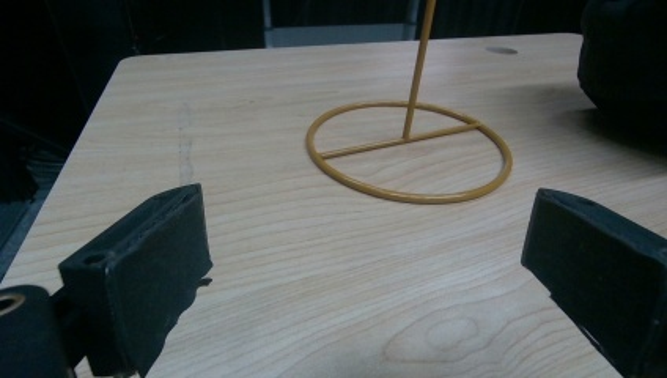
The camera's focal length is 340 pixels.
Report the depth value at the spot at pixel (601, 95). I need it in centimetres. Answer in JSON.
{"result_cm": 27.9}
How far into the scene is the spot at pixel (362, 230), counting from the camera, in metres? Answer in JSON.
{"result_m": 0.194}
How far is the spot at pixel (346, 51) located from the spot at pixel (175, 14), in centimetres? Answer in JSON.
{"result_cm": 147.4}
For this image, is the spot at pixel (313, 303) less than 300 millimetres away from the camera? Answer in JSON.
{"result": true}
